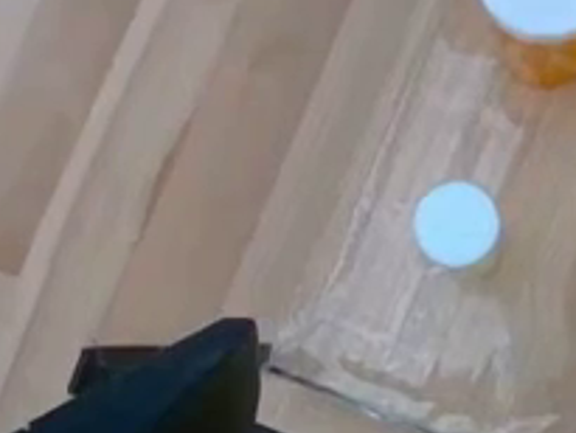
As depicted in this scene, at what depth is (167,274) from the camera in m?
0.41

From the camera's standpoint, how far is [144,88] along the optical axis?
1.409 ft

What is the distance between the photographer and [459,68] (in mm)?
347

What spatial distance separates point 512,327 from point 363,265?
6.1 cm

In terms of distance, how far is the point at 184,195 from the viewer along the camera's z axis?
416 mm

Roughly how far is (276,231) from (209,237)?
0.03 metres

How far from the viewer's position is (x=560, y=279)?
1.063 feet

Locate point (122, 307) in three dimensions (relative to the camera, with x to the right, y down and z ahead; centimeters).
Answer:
(-7.0, 4.0, 41.5)

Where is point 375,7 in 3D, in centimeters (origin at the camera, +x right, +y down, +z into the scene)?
(4.0, -9.3, 40.5)

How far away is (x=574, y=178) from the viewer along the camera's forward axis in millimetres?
328

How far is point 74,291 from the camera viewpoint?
423 mm

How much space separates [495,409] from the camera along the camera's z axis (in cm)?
32.2

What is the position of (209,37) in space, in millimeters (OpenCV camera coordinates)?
(-33, -81, 425)

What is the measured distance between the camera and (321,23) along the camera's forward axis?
1.348ft
